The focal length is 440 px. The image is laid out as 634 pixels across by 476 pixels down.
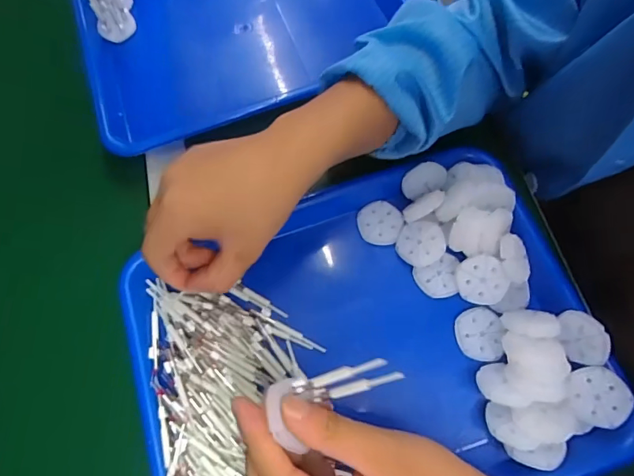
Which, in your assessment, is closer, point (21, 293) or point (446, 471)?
point (446, 471)

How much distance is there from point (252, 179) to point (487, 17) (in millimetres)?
214

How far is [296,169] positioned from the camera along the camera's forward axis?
1.011 ft

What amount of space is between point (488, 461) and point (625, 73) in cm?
27.3

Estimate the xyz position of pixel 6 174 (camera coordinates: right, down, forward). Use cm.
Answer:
(-48.8, -9.9, 65.1)

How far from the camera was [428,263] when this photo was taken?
0.372 meters

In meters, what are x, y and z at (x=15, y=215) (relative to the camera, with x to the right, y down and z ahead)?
(-0.492, -0.037, 0.683)

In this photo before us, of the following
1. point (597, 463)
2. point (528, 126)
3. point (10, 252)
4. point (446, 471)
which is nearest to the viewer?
point (446, 471)

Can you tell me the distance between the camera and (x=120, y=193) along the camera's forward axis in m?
0.749

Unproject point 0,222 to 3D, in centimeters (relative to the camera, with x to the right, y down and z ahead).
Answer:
(-51.0, -2.5, 67.4)

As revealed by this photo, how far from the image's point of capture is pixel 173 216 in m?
0.295

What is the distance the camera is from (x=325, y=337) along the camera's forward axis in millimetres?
404

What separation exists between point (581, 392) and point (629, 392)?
27 mm

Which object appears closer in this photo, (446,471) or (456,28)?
(446,471)

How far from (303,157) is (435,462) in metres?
0.198

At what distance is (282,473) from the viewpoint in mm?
241

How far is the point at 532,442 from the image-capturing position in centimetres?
31.9

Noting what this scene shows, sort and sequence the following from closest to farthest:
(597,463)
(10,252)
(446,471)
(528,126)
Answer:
(446,471), (597,463), (528,126), (10,252)

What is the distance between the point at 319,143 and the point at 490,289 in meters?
0.175

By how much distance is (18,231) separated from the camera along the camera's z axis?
693mm

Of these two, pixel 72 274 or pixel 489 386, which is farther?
pixel 72 274

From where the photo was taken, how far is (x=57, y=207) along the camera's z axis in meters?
0.711

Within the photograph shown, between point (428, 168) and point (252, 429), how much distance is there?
24.4cm
